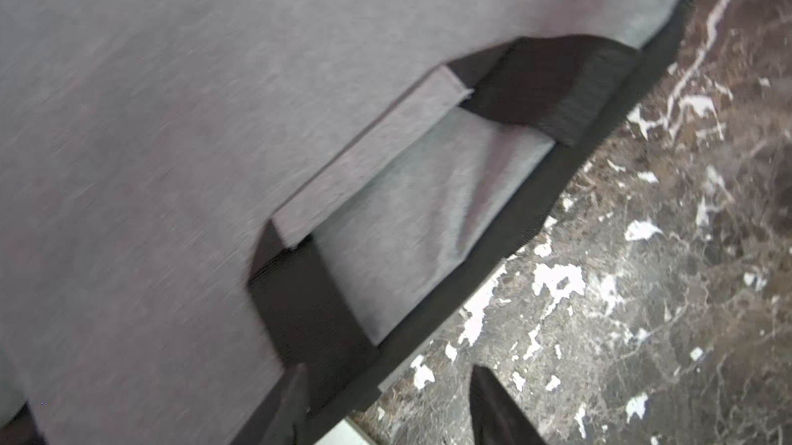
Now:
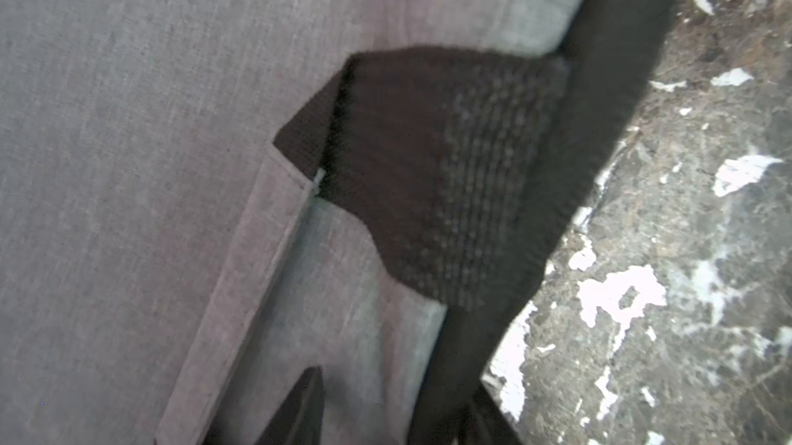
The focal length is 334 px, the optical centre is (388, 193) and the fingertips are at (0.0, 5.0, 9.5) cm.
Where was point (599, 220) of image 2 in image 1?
[559, 229]
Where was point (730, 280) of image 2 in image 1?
[621, 291]
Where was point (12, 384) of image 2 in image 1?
[142, 151]
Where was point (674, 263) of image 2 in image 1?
[593, 271]
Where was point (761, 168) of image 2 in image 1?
[650, 232]
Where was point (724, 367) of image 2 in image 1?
[605, 344]
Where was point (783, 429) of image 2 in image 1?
[627, 393]
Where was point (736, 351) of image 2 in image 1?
[614, 336]
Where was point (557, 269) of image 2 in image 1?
[526, 251]
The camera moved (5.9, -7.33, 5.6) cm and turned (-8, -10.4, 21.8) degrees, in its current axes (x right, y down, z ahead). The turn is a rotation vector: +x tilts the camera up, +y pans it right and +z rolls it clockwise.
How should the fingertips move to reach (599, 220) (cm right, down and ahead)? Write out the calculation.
Match in image 1: (559, 229)
Lens distortion: small
Corrected for the turn = (559, 229) rotated by (8, 10.4, -21.8) degrees = (637, 98)
Disparity in y = 98 − 220 = -122 px
Pixels from centre = 98 − 193 = -95 px
Depth = (focal length × move down − pixels from centre × move ahead) / disparity = (334 × (-7.33) − (-95) × 5.6) / (-122) = (-2448.22 − (-532)) / (-122) = -1916.22 / (-122) = 15.7 cm
Right of the camera = (x − centre x) × depth / focal length = (599 − 388) × 15.7 / 334 = 9.9 cm
Down from the camera = (y − centre y) × depth / focal length = (220 − 193) × 15.7 / 334 = 1.3 cm
From the fingertips = (right, down, depth) − fingertips = (9.9, 1.3, 15.7) − (0.0, 5.0, 9.5) = (9.9, -3.7, 6.2) cm
Is that point where the fingertips would close? no
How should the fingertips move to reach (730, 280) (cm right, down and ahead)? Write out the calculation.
Match in image 1: (621, 291)
Lens distortion: small
Corrected for the turn = (621, 291) rotated by (8, 10.4, -21.8) degrees = (735, 136)
Disparity in y = 136 − 280 = -144 px
Pixels from centre = 136 − 193 = -57 px
Depth = (focal length × move down − pixels from centre × move ahead) / disparity = (334 × (-7.33) − (-57) × 5.6) / (-144) = (-2448.22 − (-319.2)) / (-144) = -2129.02 / (-144) = 14.8 cm
Right of the camera ≈ 15.3 cm
Down from the camera ≈ 3.6 cm
From the fingertips = (right, down, depth) − fingertips = (15.3, 3.6, 14.8) − (0.0, 5.0, 9.5) = (15.3, -1.4, 5.3) cm
Is that point where the fingertips would close? no
